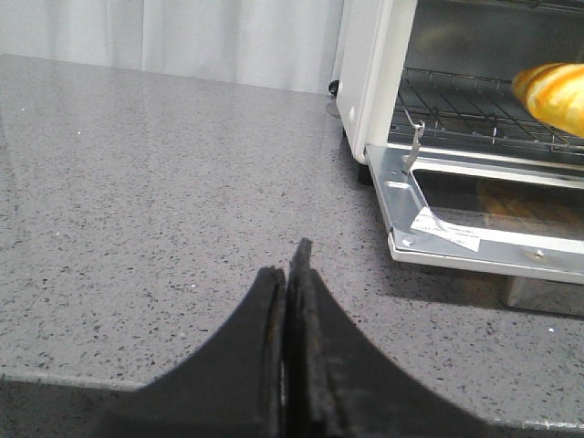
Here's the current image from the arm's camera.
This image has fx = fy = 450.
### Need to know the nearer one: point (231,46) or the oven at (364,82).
The oven at (364,82), it seems.

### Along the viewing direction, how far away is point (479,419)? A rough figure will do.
Maybe 6 centimeters.

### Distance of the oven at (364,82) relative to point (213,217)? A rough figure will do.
Somewhere around 17 centimeters.

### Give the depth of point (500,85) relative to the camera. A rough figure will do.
59 centimeters.

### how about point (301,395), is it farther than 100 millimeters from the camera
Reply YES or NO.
NO

